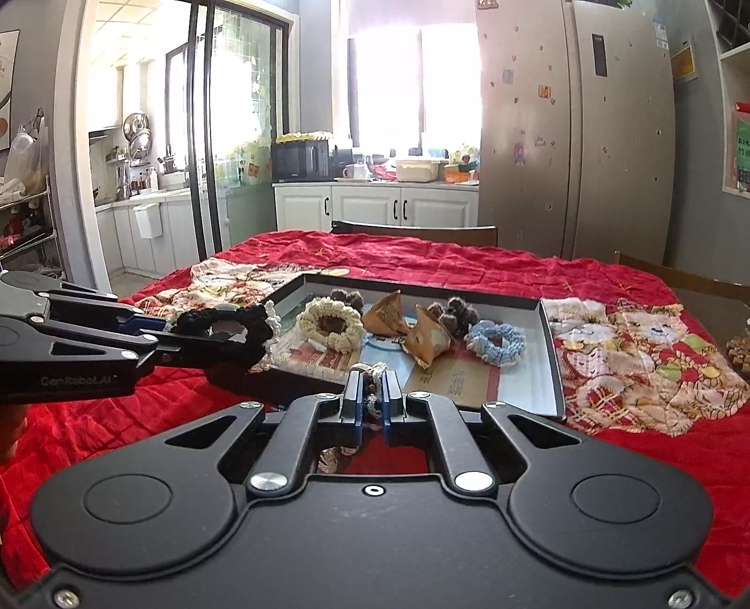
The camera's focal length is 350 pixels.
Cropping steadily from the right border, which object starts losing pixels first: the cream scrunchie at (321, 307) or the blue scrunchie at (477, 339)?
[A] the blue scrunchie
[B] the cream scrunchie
A

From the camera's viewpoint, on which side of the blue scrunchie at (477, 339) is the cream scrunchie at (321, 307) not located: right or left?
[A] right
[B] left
A

